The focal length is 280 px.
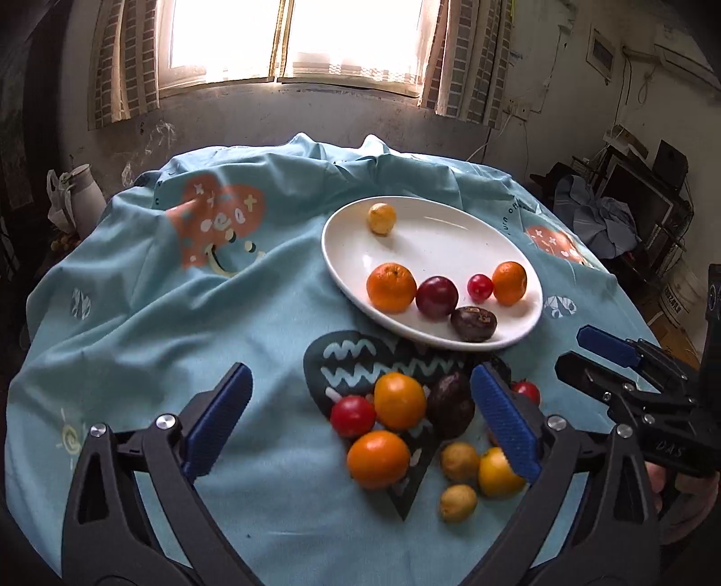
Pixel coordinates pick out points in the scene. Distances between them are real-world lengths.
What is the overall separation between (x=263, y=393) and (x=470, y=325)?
171mm

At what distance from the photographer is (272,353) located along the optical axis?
0.671 ft

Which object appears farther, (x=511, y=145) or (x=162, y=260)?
(x=511, y=145)

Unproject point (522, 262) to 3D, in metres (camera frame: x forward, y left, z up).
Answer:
(0.309, -0.206, 0.030)

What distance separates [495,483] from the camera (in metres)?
0.129

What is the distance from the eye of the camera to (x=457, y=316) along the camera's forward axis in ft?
0.755

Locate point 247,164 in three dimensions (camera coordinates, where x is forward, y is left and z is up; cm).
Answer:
(30.8, 14.4, 15.5)

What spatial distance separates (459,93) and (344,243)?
797mm

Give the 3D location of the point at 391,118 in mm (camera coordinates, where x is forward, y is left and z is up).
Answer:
(937, -123, 655)

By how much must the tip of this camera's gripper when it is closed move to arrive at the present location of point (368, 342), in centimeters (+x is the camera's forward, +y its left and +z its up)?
(8.9, -0.7, -1.1)

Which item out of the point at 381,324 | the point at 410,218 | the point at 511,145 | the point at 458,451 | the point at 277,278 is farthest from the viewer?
the point at 511,145

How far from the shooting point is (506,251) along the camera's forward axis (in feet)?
1.088

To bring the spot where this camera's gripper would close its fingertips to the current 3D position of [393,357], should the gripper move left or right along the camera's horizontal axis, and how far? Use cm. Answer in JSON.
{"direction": "right", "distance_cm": 2.7}

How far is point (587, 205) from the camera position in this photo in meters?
0.891

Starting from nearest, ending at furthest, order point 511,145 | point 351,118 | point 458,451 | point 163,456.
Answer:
point 163,456 → point 458,451 → point 351,118 → point 511,145

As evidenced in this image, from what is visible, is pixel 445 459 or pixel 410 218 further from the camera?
pixel 410 218

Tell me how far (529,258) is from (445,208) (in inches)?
5.52

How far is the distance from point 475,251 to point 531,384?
206mm

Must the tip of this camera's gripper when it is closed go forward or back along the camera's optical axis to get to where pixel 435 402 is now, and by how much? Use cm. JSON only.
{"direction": "forward", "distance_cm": 4.0}

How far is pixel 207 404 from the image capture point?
0.078 meters

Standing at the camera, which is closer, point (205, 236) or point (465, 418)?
point (465, 418)

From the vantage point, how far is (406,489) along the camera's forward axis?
14.7 centimetres

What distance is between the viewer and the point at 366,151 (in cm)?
55.6

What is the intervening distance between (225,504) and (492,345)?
0.225 metres

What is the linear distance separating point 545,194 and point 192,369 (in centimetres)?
136.4

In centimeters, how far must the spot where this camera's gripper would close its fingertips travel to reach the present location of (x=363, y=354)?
8.3

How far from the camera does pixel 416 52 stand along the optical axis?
75.9cm
